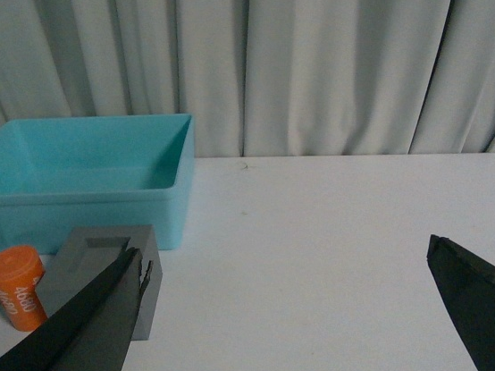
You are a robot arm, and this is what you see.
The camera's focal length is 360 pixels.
For alignment with the orange cylinder, the direction of travel is left.
To line up on the orange cylinder, the camera view shows the gripper should go down.
Looking down the gripper's axis, the fingertips are behind the orange cylinder by 0.178m.
